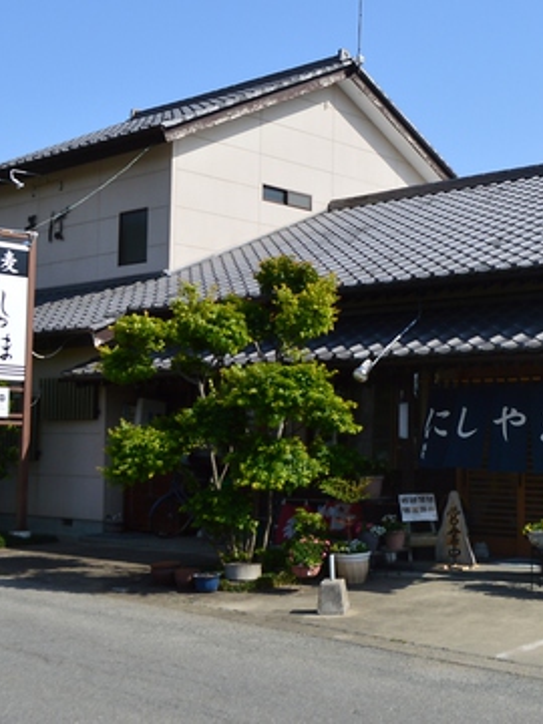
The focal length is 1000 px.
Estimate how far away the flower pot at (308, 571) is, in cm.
1236.7
